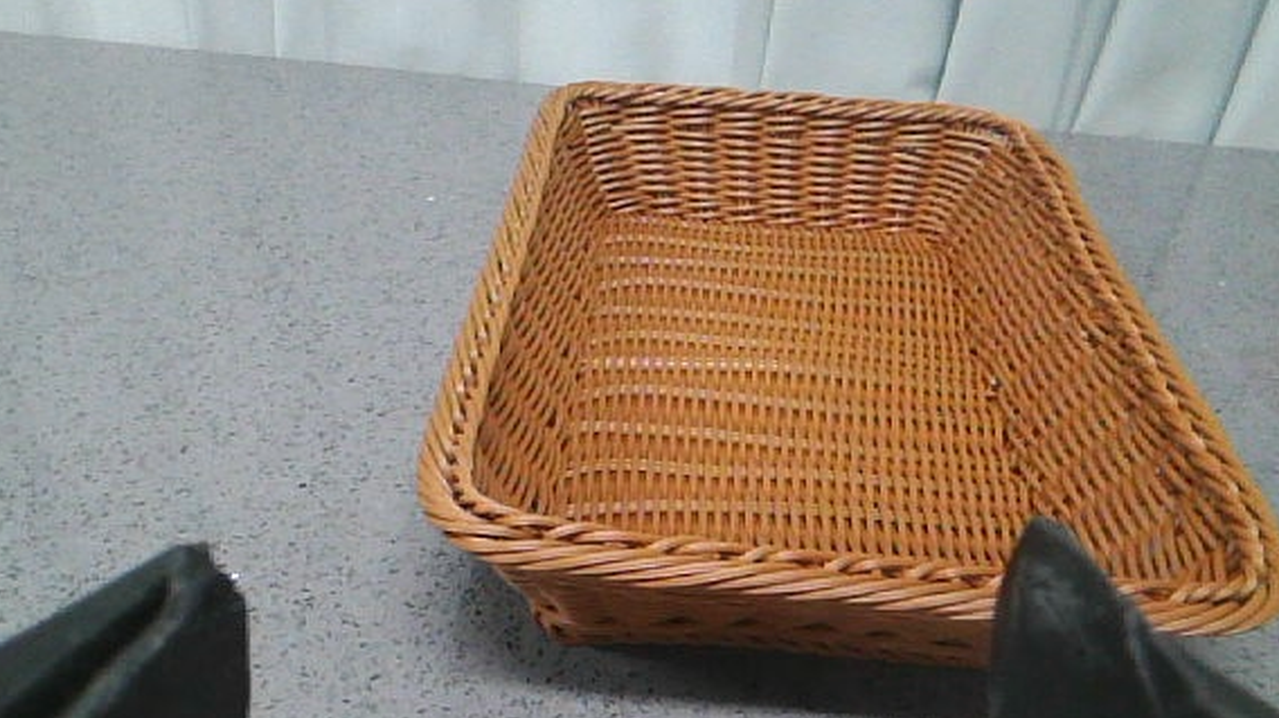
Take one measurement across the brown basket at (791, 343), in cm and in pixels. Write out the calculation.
Real size ≈ 24.1 cm
Opposite edges: (453, 353), (1200, 397)
Size in pixels = √((1200 − 453)² + (397 − 353)²) = 748 px
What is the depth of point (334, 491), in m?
0.39
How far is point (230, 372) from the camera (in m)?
0.44
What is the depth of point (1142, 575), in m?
0.34
